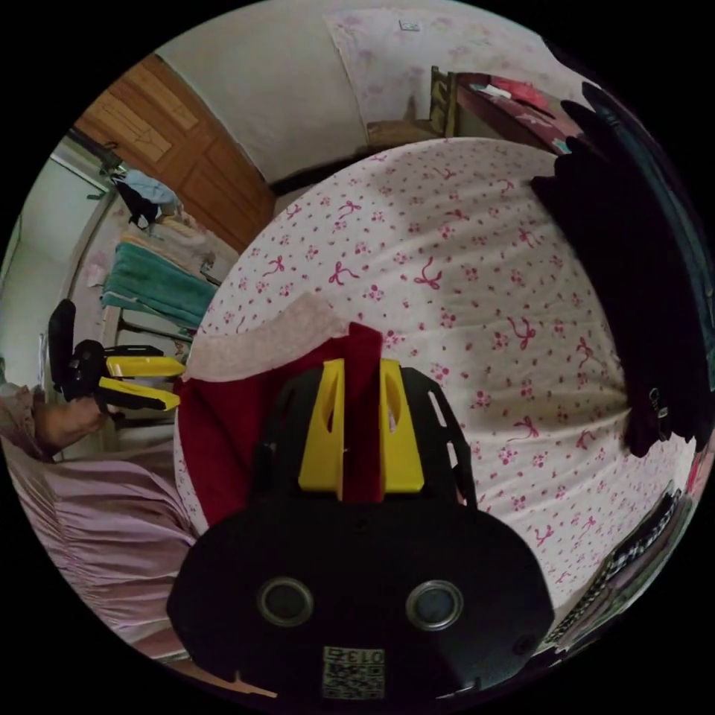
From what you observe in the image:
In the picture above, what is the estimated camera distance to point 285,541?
0.040 metres

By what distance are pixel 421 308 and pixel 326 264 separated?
0.352ft

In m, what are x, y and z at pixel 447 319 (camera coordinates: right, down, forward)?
(0.078, -0.036, 0.166)

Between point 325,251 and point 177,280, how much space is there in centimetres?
57.9

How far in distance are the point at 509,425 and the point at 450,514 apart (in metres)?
0.129

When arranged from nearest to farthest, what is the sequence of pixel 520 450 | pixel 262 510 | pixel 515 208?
pixel 262 510, pixel 520 450, pixel 515 208

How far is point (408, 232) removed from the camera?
18.4 cm

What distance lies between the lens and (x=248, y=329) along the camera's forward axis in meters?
0.215

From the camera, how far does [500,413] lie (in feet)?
0.457

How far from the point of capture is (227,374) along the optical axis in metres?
0.205

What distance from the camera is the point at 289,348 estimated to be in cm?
18.8

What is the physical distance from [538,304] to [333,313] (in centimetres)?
18.7

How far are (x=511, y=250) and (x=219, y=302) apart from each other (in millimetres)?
344

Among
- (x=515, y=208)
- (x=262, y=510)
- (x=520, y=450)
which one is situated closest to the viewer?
(x=262, y=510)

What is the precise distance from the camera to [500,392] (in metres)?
0.142

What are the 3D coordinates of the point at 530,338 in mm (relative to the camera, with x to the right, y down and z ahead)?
(144, -20, 137)

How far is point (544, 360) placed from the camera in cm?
13.0

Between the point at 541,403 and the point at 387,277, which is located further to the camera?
the point at 387,277

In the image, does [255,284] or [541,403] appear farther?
[255,284]

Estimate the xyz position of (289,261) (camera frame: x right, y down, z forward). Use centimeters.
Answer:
(-7.6, -11.6, 21.7)

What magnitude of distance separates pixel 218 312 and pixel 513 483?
361mm

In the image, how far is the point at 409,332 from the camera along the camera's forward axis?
173 millimetres

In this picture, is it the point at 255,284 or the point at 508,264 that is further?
the point at 255,284
